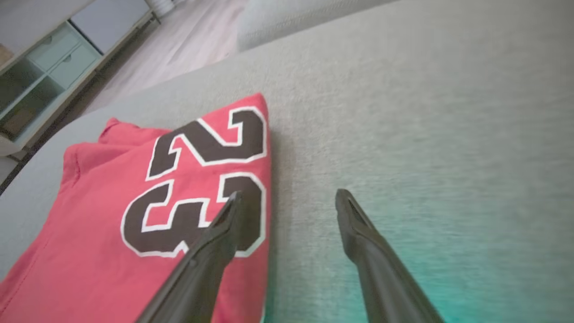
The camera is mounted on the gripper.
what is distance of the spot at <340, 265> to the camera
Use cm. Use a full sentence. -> The depth of the spot at <340, 265> is 10.4 centimetres.
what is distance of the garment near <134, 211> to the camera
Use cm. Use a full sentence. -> The depth of the garment near <134, 211> is 11.7 centimetres.
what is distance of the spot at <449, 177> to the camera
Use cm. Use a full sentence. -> The depth of the spot at <449, 177> is 10.6 centimetres.
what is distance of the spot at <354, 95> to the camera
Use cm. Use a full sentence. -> The depth of the spot at <354, 95> is 15.6 centimetres.
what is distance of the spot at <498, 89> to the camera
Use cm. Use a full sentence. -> The depth of the spot at <498, 89> is 12.2 centimetres.
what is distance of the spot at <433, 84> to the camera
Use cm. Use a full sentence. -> The depth of the spot at <433, 84> is 13.9 centimetres.
